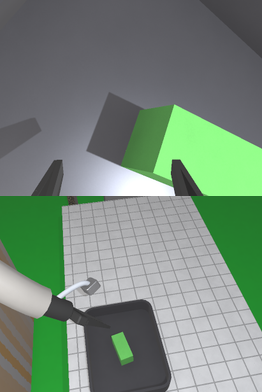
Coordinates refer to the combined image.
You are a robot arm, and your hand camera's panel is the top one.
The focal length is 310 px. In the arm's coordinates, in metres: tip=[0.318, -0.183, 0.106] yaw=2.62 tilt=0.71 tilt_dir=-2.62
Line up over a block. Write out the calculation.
Block: pixel (200, 154)
Going straight down, the gripper lands at: (73, 157)
Gap right in the image ~ 0.058 m
Gap up in the image ~ 0.002 m
Image right, in the arm's axes = (cos(yaw), sin(yaw)) = (cos(2.62), sin(2.62)) = (-0.867, 0.498)
Image up, in the arm's axes = (-sin(yaw), cos(yaw)) = (-0.498, -0.867)
Move = gap right * image right + gap up * image up = 0.058 * (-0.867, 0.498) + 0.002 * (-0.498, -0.867) = (-0.051, 0.027) m
New position = tip + move = (0.318, -0.183) + (-0.051, 0.027) = (0.267, -0.156) m
Length of the move = sqrt((-0.051)**2 + 0.027**2) = 0.058 m
Lined up before moving (within 0.02 m)? 0.058 >= 0.02, so no
